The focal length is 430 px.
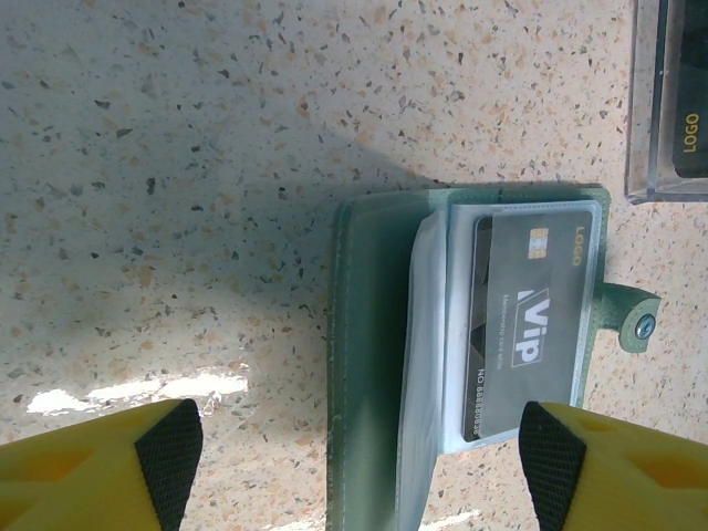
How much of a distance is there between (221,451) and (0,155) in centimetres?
10.1

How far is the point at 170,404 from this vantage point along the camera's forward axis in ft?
0.279

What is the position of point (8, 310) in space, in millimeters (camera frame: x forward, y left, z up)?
(106, 86, -11)

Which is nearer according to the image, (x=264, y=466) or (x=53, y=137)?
(x=53, y=137)

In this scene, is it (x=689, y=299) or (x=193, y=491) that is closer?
(x=193, y=491)

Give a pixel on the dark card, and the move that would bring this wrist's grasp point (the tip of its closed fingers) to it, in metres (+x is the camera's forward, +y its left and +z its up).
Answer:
(531, 321), offset (0.069, -0.066, 0.013)

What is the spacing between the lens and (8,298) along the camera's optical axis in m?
0.106

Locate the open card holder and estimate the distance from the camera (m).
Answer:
[370, 331], 0.130 m

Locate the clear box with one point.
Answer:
[648, 112]

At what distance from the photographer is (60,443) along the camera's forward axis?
0.070 meters

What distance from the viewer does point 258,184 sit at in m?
0.124

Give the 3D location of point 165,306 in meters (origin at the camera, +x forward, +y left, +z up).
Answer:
(0.121, 0.053, -0.012)

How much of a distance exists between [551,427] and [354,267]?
0.221 ft

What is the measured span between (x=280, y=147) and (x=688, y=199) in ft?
0.620

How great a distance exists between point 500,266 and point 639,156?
9.3cm

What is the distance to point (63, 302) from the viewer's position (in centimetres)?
11.0

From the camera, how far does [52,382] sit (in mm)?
113

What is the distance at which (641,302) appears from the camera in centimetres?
16.5

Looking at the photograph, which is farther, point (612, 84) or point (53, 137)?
point (612, 84)

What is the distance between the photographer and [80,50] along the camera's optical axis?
3.98 inches
